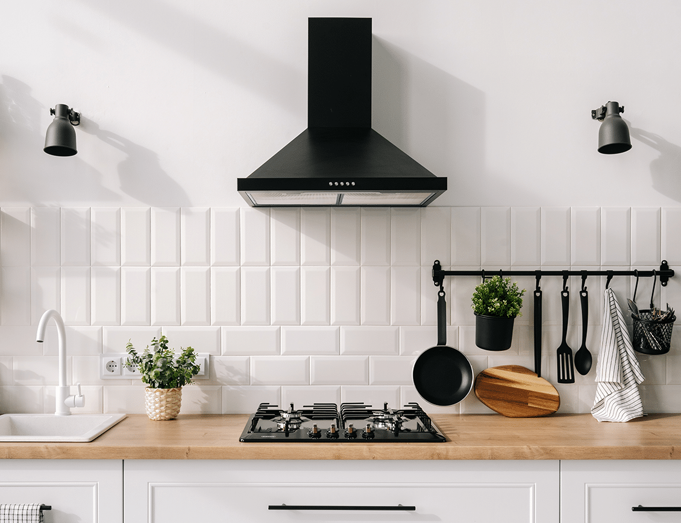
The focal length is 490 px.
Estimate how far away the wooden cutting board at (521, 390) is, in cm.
198.6
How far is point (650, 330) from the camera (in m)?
1.927
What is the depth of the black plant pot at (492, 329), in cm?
192.2
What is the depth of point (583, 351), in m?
2.018
